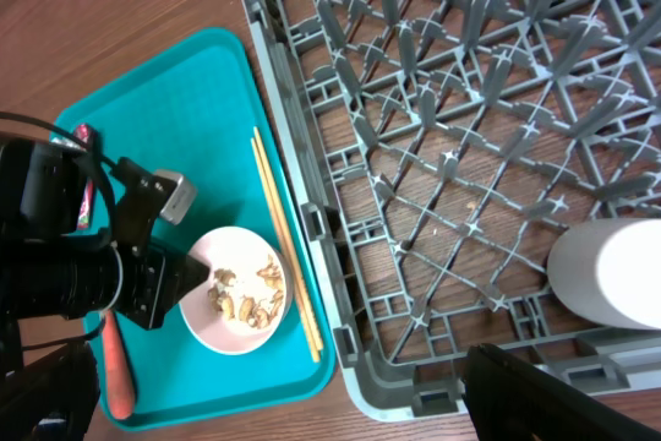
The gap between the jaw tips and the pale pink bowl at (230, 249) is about 13 inches.
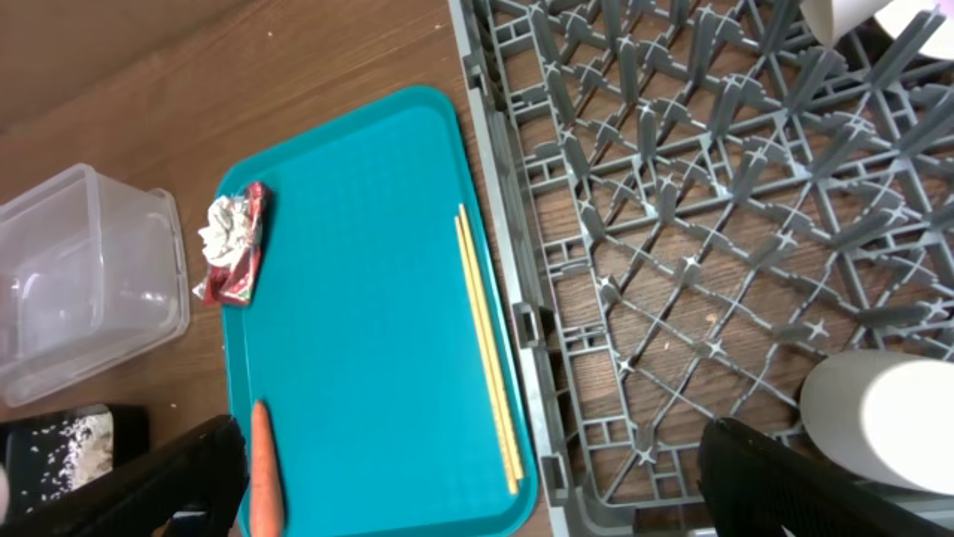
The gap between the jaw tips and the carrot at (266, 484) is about 17 inches.
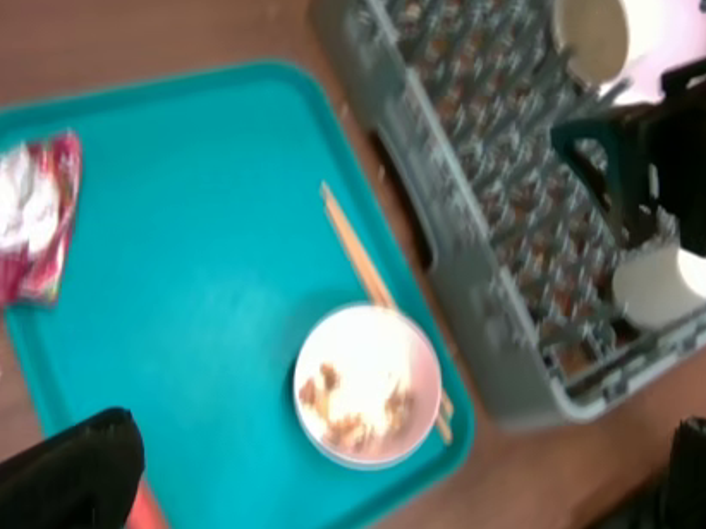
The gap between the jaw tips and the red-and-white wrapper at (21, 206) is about 16 inches.
